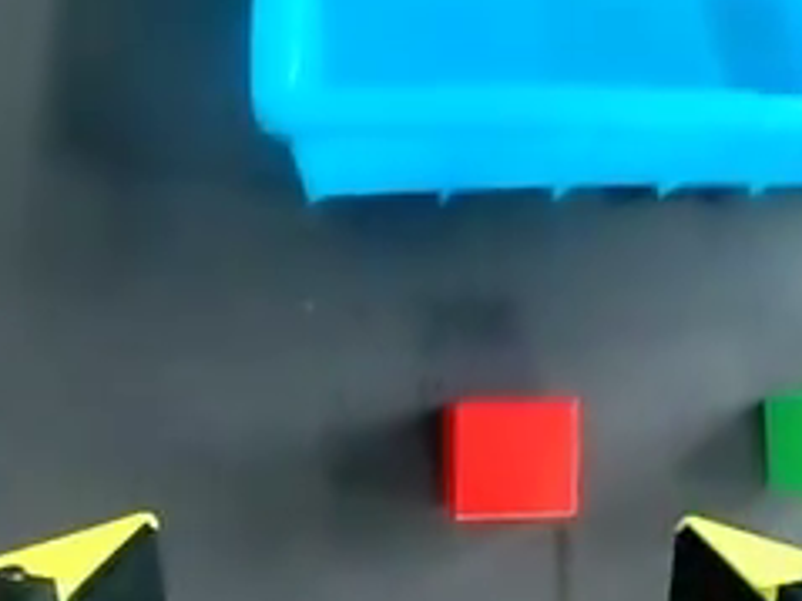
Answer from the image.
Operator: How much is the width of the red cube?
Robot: 0.033 m.
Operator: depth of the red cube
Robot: 0.166 m.
